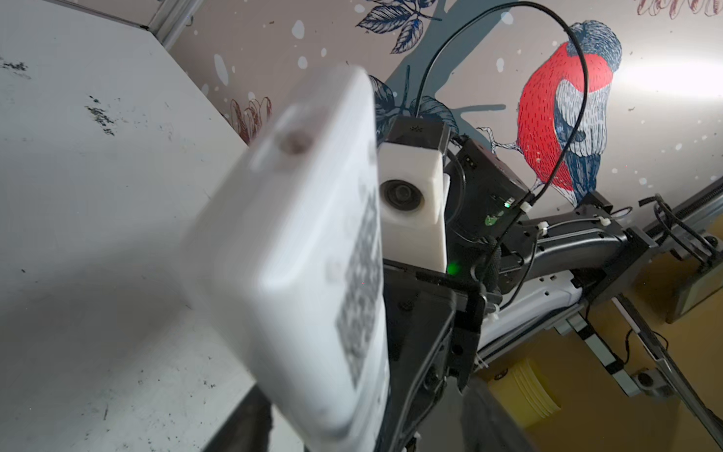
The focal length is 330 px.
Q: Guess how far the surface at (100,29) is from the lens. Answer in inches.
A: 22.0 inches
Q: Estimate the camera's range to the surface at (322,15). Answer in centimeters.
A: 66.4 centimeters
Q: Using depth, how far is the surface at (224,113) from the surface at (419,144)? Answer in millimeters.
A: 750 millimeters
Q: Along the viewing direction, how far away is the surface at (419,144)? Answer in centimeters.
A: 14.8 centimeters
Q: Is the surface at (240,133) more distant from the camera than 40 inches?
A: no
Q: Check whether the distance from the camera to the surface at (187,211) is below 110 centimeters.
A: yes
